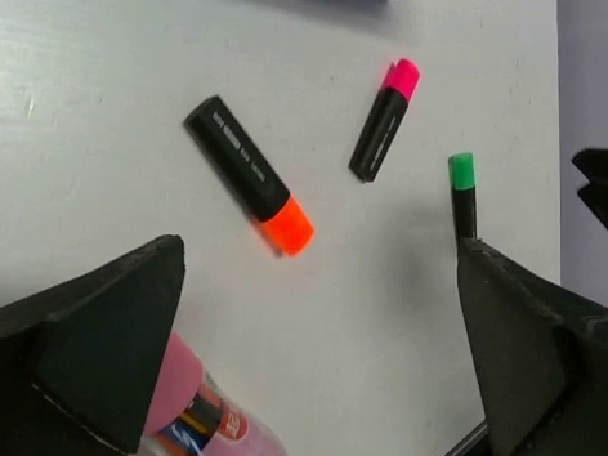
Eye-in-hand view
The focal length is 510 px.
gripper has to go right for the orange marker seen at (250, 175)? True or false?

False

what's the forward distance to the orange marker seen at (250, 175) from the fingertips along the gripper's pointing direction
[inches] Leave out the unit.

4

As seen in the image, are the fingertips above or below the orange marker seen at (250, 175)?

Below

